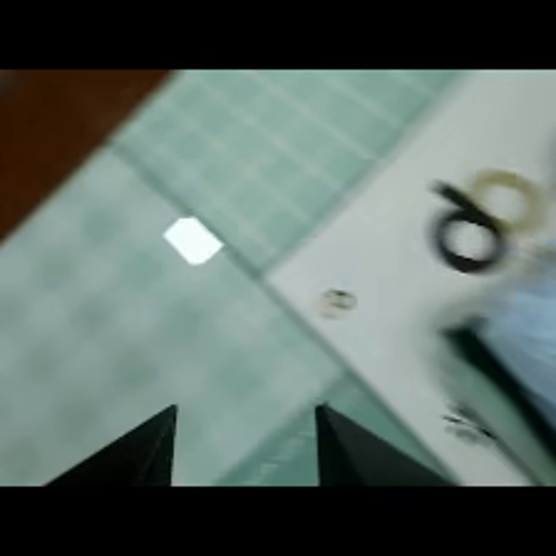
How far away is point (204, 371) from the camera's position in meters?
0.55

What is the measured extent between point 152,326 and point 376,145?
0.30 meters

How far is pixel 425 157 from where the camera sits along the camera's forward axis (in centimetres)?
57.4

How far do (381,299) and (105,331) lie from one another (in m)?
0.28

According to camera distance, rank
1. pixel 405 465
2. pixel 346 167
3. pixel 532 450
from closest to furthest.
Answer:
pixel 405 465, pixel 532 450, pixel 346 167

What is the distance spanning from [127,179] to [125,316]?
174 mm

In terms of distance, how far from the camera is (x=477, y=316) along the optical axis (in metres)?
0.50

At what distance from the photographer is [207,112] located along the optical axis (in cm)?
66.2

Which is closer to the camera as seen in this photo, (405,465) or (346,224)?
(405,465)

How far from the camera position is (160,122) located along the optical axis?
0.67m

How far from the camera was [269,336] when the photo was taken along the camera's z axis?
0.55 metres

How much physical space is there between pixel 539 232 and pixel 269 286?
253mm

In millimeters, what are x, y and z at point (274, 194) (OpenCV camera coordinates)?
(35, -121, 604)

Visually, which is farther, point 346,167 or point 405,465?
point 346,167

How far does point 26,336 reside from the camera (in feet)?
2.05

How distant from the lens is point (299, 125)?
62.5 cm

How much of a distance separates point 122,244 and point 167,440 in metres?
0.48

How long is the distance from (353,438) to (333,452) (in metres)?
0.01

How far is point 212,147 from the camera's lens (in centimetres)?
64.4

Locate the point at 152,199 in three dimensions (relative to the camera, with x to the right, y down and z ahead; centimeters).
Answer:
(-10.1, -12.4, 64.6)

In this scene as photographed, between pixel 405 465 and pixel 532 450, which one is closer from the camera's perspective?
pixel 405 465

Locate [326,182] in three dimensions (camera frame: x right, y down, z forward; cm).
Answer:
(8.8, -13.2, 59.2)

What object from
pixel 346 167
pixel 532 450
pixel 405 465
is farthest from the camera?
pixel 346 167
